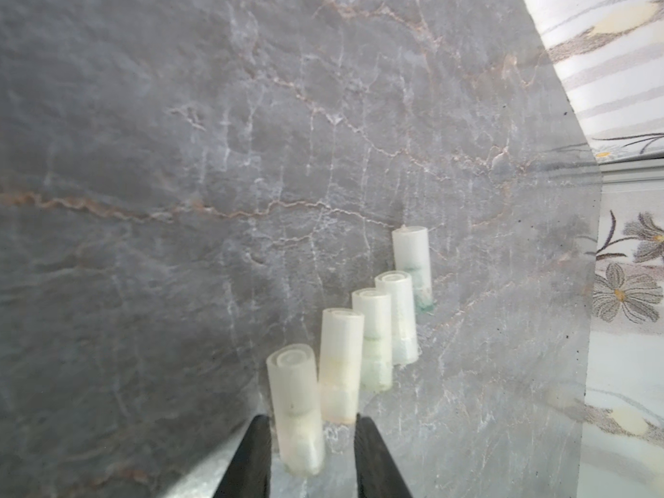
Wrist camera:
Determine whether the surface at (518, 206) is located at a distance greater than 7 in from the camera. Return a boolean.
true

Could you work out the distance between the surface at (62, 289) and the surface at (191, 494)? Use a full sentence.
Taking depth into account, the surface at (62, 289) and the surface at (191, 494) are 2.5 in apart.

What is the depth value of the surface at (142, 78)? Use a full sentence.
The image puts the surface at (142, 78) at a depth of 3.0 in.

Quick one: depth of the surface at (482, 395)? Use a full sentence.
Along the camera's viewing axis, the surface at (482, 395) is 9.5 in out.

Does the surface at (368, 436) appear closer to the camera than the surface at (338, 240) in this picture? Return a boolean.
true

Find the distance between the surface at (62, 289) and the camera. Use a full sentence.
Measured from the camera, the surface at (62, 289) is 2.6 in away.

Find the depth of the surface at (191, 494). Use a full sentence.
The depth at the surface at (191, 494) is 3.5 in.

